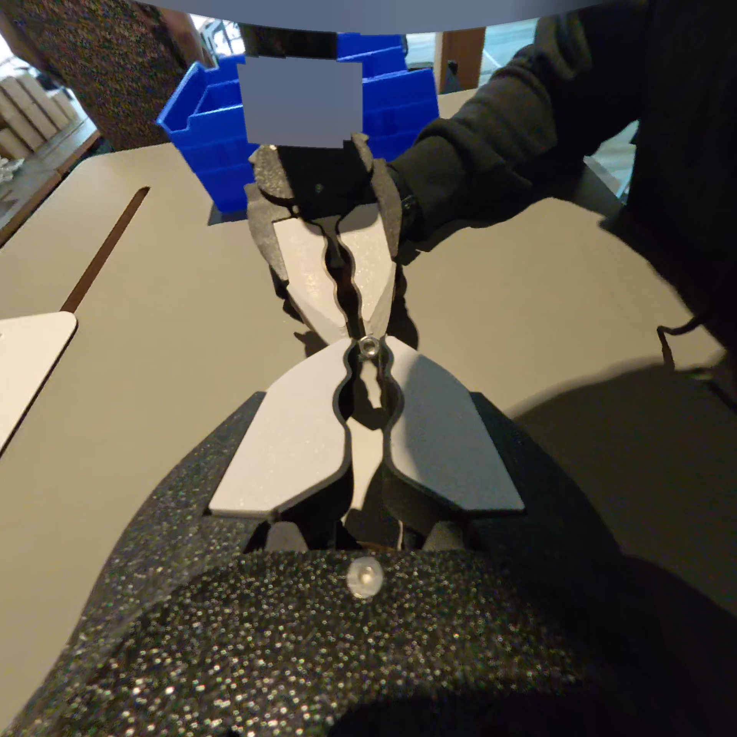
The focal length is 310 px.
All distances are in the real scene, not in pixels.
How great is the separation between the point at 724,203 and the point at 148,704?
357 mm

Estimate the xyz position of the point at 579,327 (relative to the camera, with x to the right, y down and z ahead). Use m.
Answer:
(0.166, -0.032, 0.243)

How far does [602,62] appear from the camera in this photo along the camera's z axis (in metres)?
0.259

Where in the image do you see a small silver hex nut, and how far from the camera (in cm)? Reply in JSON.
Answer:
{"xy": [367, 346], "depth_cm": 14.8}

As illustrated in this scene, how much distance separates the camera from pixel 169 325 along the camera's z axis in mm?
299

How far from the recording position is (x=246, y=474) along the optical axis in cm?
7.1

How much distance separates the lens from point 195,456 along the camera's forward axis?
2.94 inches

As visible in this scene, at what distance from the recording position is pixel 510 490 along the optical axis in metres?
0.068

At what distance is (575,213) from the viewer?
1.040 ft

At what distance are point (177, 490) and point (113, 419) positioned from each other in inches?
9.61

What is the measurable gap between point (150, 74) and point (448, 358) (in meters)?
1.491

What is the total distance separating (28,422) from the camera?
25.6cm

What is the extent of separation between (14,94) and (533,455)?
302.3cm

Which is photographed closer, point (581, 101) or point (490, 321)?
point (490, 321)

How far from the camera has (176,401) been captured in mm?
250

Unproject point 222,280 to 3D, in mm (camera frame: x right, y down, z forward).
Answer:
(-154, -93, 326)

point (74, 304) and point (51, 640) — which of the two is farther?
point (74, 304)

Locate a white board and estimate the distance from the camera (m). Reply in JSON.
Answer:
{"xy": [32, 359], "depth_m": 0.292}

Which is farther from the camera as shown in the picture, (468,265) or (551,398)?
(468,265)
